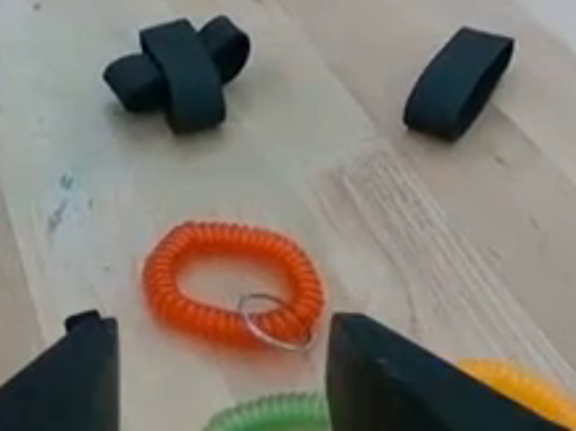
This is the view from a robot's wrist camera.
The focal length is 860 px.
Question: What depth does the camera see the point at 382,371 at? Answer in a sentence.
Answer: Relative to the camera, the point at 382,371 sits at a depth of 0.090 m.

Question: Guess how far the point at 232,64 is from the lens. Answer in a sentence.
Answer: In this image, the depth of the point at 232,64 is roughly 0.337 m.

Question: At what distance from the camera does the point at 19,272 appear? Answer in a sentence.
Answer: The depth of the point at 19,272 is 0.269 m.

